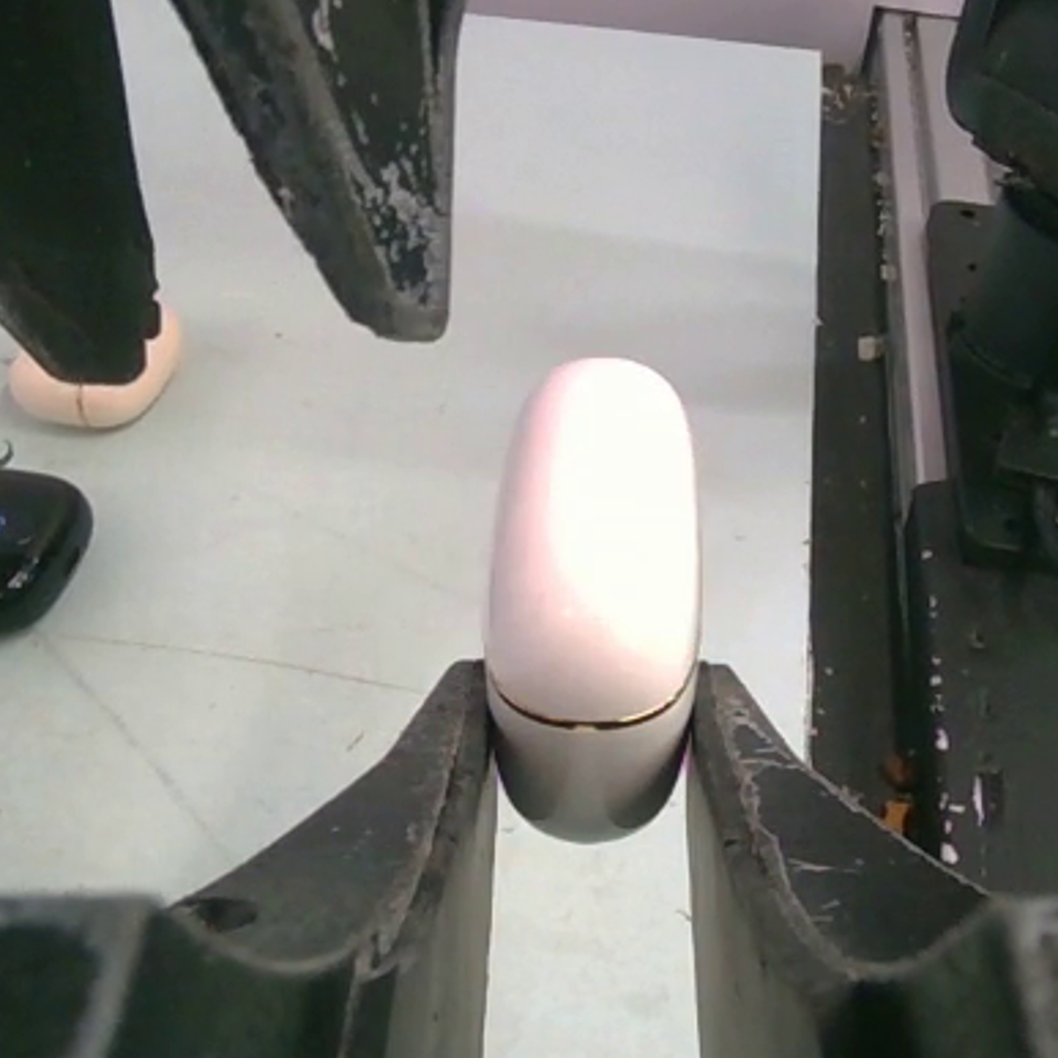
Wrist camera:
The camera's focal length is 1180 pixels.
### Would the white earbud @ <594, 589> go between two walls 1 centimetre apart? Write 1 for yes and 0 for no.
0

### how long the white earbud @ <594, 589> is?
5 centimetres

